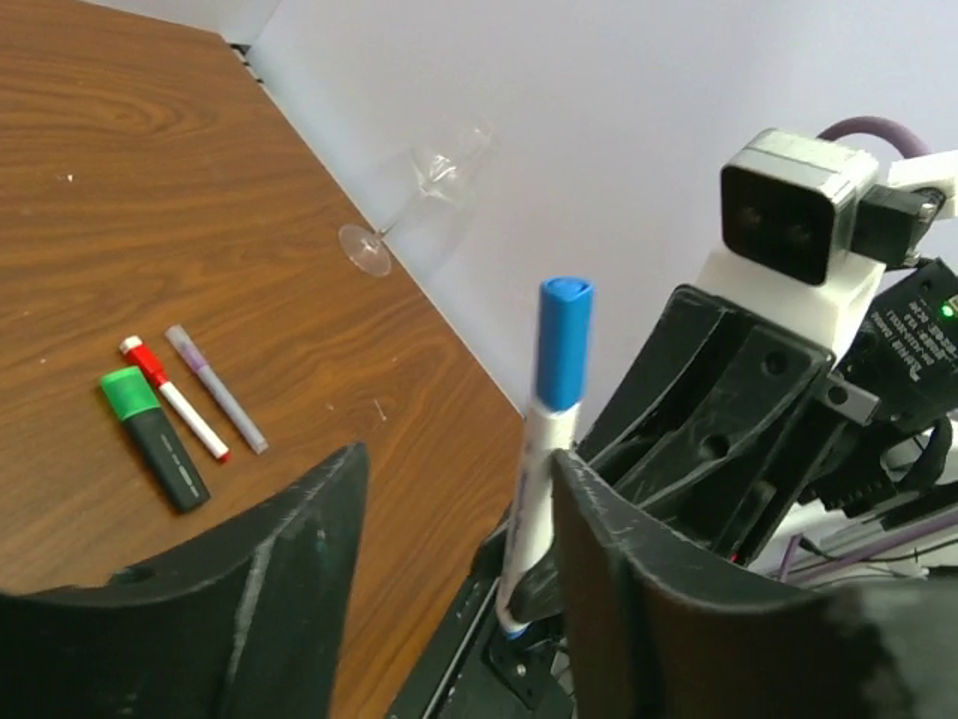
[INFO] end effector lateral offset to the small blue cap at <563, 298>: Right 24 mm.
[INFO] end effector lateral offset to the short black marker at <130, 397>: Left 232 mm.
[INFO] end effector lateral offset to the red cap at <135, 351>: Left 243 mm.
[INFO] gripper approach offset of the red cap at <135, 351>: 204 mm.
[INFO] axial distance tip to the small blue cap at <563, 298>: 13 mm.
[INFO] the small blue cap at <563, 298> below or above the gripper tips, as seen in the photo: Above.
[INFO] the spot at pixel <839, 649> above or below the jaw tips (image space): Below.
